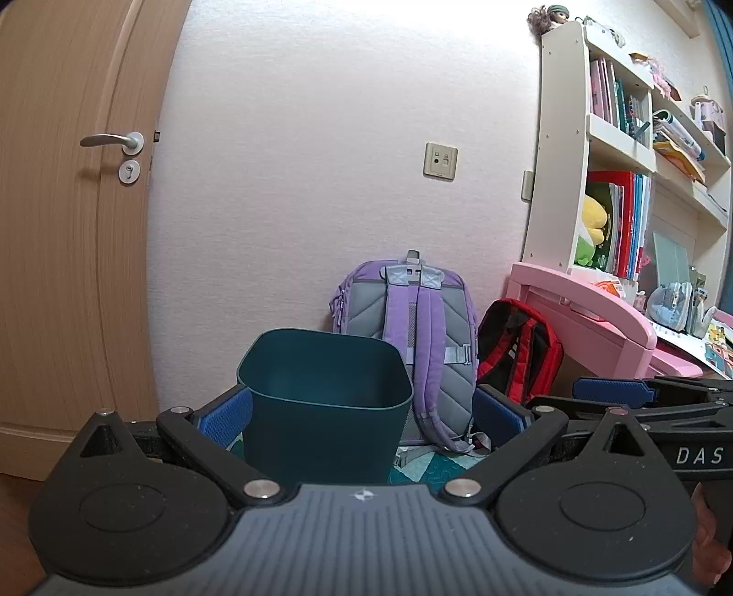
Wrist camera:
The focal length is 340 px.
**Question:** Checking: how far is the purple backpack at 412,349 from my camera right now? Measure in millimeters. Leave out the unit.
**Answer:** 733

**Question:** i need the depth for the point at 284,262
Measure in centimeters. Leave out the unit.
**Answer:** 79.5

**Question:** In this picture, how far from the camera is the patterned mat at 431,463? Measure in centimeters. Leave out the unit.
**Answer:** 66.9

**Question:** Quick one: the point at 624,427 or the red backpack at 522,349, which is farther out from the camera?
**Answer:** red backpack at 522,349

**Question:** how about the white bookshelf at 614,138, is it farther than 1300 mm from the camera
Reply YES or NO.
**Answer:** NO

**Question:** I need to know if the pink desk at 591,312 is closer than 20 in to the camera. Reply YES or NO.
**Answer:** NO

